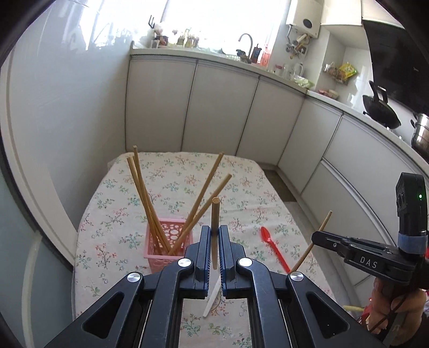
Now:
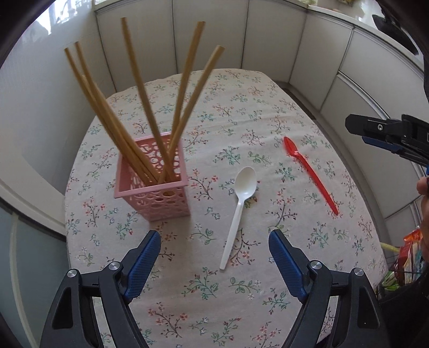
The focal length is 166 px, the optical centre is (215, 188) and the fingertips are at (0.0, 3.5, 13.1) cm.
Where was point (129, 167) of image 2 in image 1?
[150, 237]
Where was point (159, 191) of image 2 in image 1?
[173, 259]
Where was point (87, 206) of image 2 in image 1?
[99, 249]
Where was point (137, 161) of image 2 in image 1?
[158, 235]
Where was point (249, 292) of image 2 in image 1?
[223, 335]
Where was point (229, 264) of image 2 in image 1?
[210, 314]
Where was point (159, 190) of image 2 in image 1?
[173, 259]
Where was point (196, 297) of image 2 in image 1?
[183, 334]
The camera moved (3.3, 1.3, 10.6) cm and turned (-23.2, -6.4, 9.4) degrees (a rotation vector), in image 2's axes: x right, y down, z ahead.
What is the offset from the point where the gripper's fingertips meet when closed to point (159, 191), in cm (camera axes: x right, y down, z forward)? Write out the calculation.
Match in image 1: (173, 259)
Lens distortion: small
Corrected for the turn = (173, 259) rotated by (23.2, 6.4, -9.4) degrees = (201, 191)
Parallax in x = 201 − 159 = 42 px
Pixels from centre = 201 − 215 = -14 px
Depth = (focal length × move right − pixels from centre × move ahead) / parallax = (166 × 3.3 − (-14) × 10.6) / 42 = (547.8 − (-148.4)) / 42 = 696.2 / 42 = 16.6 cm
Right of the camera ≈ -5.8 cm
Down from the camera ≈ 0.4 cm
Offset = (right, down, depth) − fingertips = (-5.8, 0.4, 16.6) − (0.0, 3.5, 13.1) = (-5.8, -3.1, 3.5) cm
Between the fingers? no
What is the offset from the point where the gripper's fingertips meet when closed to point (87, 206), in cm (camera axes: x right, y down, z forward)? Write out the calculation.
Match in image 1: (99, 249)
Lens distortion: too large to triangulate
Depth ≈ 23.7 cm
Right of the camera ≈ -23.8 cm
Down from the camera ≈ 3.4 cm
Offset = (right, down, depth) − fingertips = (-23.8, 3.4, 23.7) − (0.0, 3.5, 13.1) = (-23.8, -0.1, 10.6) cm
Between the fingers? no
